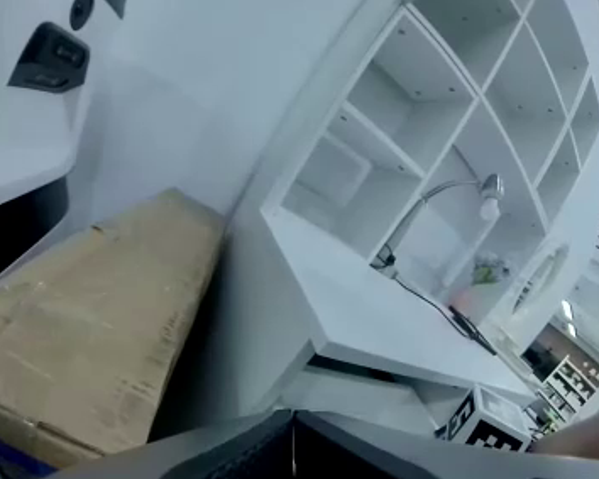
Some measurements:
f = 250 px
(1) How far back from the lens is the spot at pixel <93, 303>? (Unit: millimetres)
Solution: 167 millimetres.
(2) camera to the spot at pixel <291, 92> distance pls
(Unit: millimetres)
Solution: 647 millimetres.
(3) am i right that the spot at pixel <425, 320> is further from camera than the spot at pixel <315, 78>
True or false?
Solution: False.
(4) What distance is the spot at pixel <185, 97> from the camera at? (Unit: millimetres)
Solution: 584 millimetres.
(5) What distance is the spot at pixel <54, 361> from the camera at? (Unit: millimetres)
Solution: 108 millimetres.
